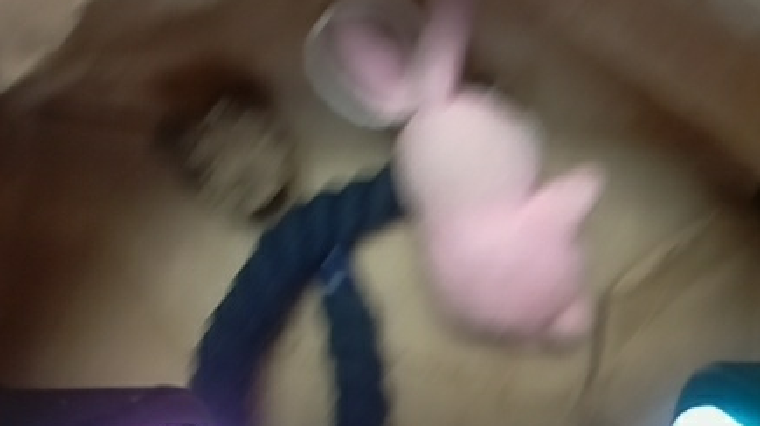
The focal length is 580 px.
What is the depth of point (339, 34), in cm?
14.2
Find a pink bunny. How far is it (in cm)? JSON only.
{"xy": [505, 261], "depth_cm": 13.5}
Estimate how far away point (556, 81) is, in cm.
16.5
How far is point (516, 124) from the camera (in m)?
0.137
